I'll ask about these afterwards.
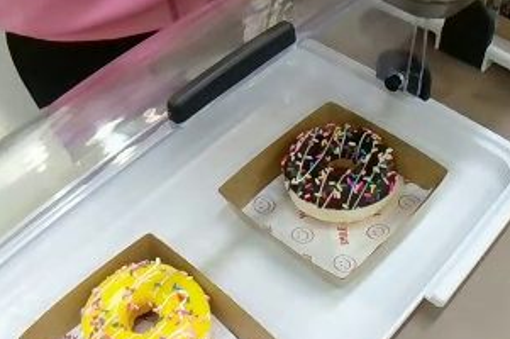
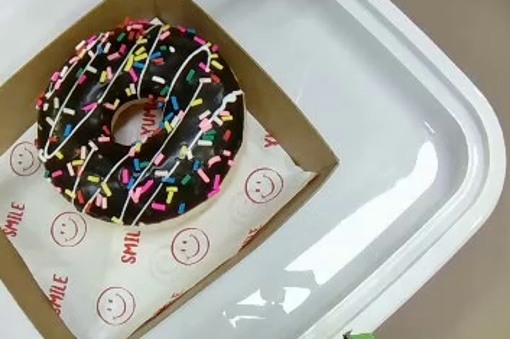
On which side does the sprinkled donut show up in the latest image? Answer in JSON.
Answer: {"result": "left"}
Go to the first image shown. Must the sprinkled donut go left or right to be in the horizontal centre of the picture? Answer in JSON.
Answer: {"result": "left"}
